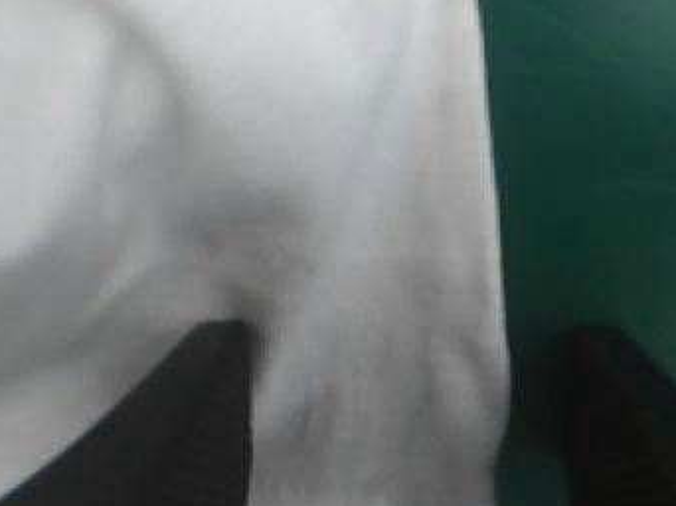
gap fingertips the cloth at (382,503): 1.4 centimeters
